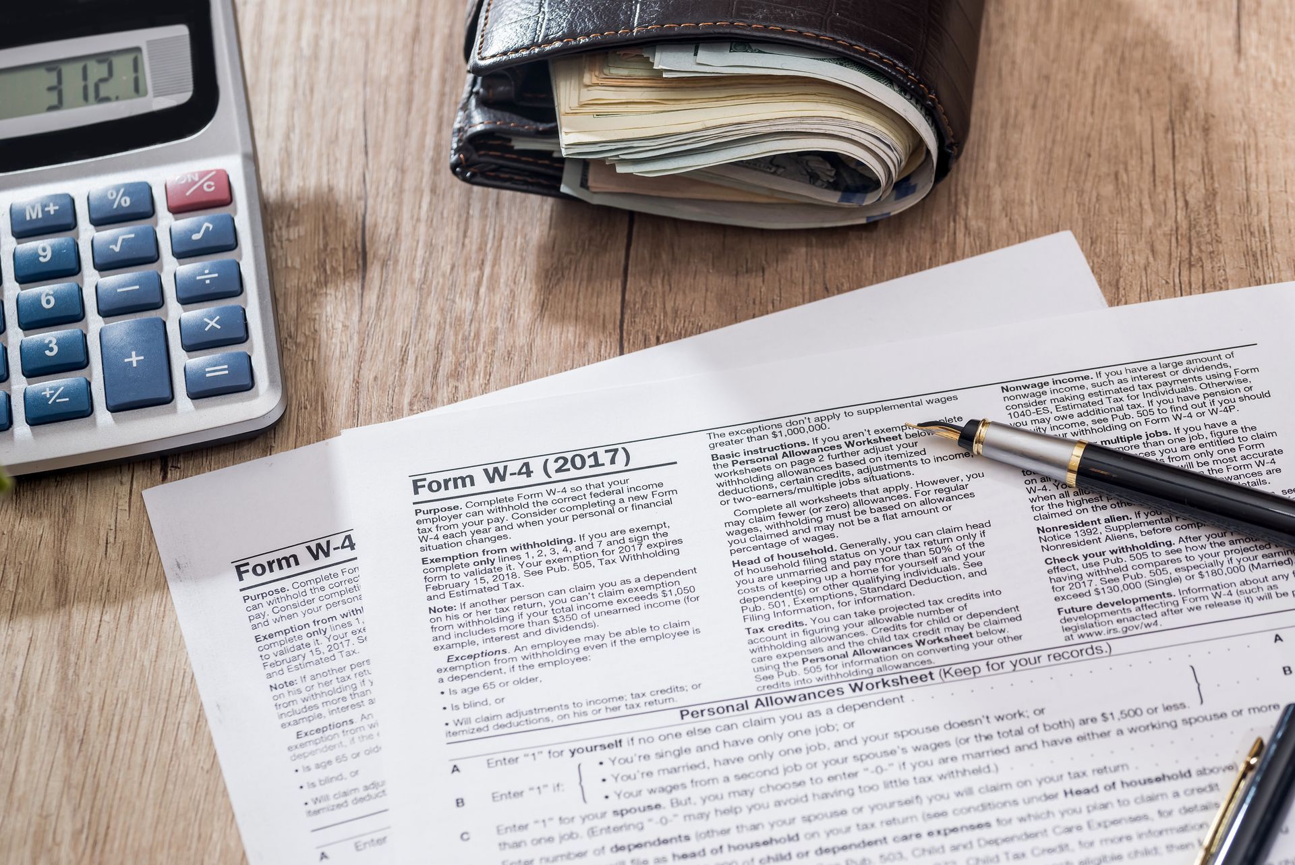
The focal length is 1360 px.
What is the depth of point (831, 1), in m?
0.298
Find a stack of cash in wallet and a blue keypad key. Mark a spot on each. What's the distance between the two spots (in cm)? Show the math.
Stack of cash in wallet: pixel (741, 135), depth ≈ 31.2 cm
Blue keypad key: pixel (135, 364), depth ≈ 31.6 cm
Difference across the image ≈ 15.0 cm
Depth difference = 31.6 - 31.2 = 0.4 cm
Distance = √(difference across the image² + depth difference²) = √(15.0² + 0.4²) = 15.0 cm
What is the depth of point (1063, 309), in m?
0.326
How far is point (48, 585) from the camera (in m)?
0.316
